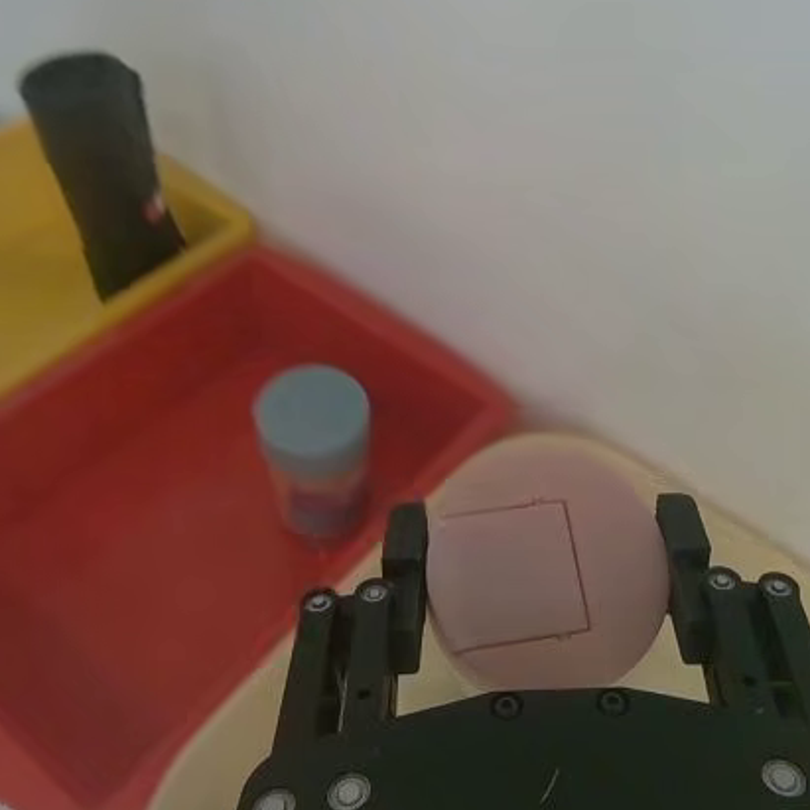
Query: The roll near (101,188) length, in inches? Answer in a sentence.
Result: Taking its longest dimension, the roll near (101,188) measures about 4.3 inches.
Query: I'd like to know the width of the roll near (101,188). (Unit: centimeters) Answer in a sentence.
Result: The estimated width of the roll near (101,188) is 4.7 centimeters.
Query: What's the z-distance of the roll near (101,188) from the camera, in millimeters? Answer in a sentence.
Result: Relative to the camera, the roll near (101,188) sits at a depth of 365 millimeters.
